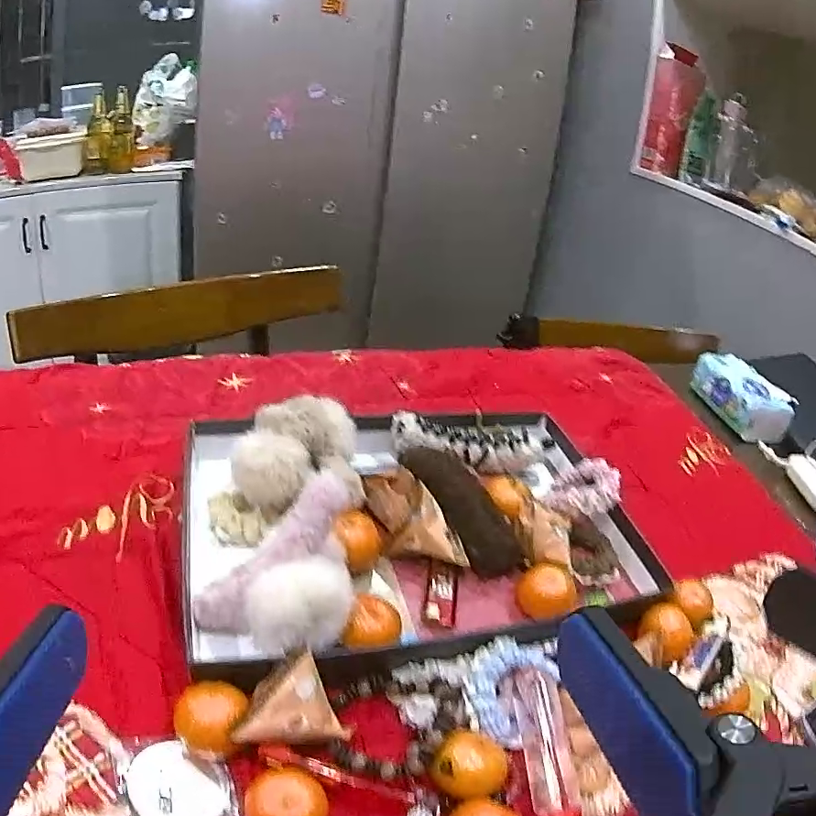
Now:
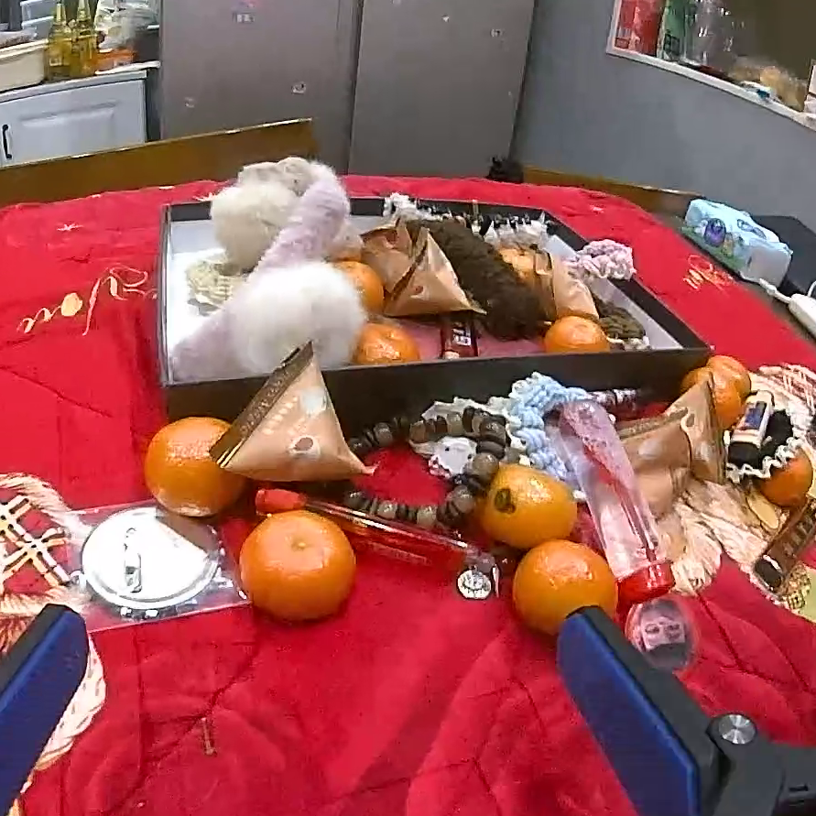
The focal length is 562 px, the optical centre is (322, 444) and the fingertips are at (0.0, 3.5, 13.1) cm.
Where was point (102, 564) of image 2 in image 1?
[141, 790]
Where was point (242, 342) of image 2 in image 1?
[252, 627]
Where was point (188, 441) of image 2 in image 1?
[207, 710]
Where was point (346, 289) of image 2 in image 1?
[339, 581]
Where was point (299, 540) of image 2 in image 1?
[288, 799]
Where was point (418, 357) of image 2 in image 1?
[398, 630]
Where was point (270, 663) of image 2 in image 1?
out of view
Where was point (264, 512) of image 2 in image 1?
[264, 761]
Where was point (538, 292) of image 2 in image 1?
[520, 539]
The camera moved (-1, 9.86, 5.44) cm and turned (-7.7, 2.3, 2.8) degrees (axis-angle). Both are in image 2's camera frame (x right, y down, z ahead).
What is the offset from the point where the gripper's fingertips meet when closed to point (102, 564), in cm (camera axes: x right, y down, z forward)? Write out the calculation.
In image 1: (141, 790)
Lens distortion: too large to triangulate
Depth ~ 19.1 cm
Right of the camera ~ -8.1 cm
Down from the camera ~ 4.4 cm
From the fingertips = (right, down, depth) - fingertips = (-8.1, 4.4, 19.1) - (0.0, 3.5, 13.1) = (-8.1, 0.9, 6.0) cm
Would closing now pinch that exact spot? no
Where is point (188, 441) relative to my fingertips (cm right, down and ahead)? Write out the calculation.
In image 1: (207, 710)
Lens distortion: too large to triangulate
Depth ~ 20.1 cm
Right of the camera = (x - centre x) * depth / focal length = (188 - 322) * 20.1 / 562 = -4.8 cm
Down from the camera = (y - centre y) * depth / focal length = (441 - 444) * 20.1 / 562 = -0.1 cm
From the fingertips = (right, down, depth) - fingertips = (-4.8, -0.1, 20.1) - (0.0, 3.5, 13.1) = (-4.8, -3.6, 7.0) cm
Would closing now pinch that exact spot? no
